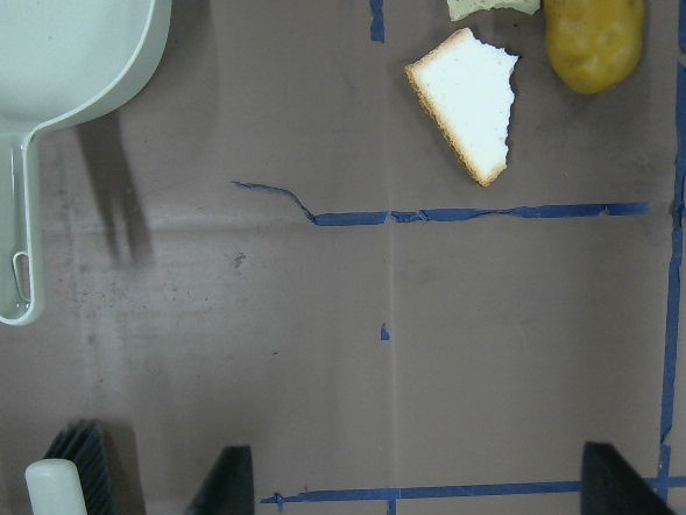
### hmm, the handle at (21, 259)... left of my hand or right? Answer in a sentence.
Aligning the TCP with the handle at (21, 259) requires a shift to the left.

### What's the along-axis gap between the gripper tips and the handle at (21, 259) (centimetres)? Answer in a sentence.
The approach depth from the fingertips to the handle at (21, 259) is about 21.6 centimetres.

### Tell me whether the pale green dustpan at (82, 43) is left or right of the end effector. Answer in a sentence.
To bring the tool in line with the pale green dustpan at (82, 43), nudge it left.

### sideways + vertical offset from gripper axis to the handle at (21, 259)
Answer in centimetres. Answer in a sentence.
Aligning the claw with the handle at (21, 259) in the gripper frame takes 25.6 centimetres left and 3.6 centimetres up.

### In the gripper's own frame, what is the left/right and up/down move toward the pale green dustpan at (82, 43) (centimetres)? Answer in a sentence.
To center the pale green dustpan at (82, 43) on the tool axis, the gripper moves 23.6 centimetres left and 19.5 centimetres up.

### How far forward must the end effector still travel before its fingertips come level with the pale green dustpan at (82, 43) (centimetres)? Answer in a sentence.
Ignoring sideways offset, the pale green dustpan at (82, 43) is ahead of the fingertips along the approach axis by 27.2 centimetres.

